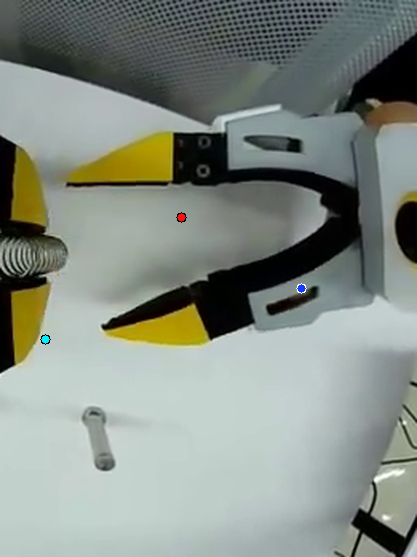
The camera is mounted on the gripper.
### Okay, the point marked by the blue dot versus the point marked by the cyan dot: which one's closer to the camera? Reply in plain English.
The nearer to the camera, of the point marked by the blue dot and the point marked by the cyan dot, is the point marked by the blue dot.

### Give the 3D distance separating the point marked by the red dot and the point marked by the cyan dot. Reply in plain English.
distance from the point marked by the red dot to the point marked by the cyan dot is roughly 122 mm

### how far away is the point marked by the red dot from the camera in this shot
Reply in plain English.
From where the picture was taken, the point marked by the red dot is about 226 mm away.

